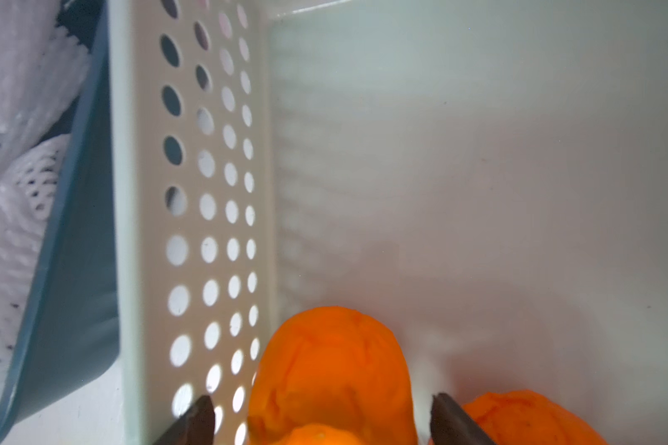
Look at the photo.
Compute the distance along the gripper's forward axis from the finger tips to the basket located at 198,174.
approx. 1.6 inches
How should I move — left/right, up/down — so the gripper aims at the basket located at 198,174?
left 1.9 inches, up 2.6 inches
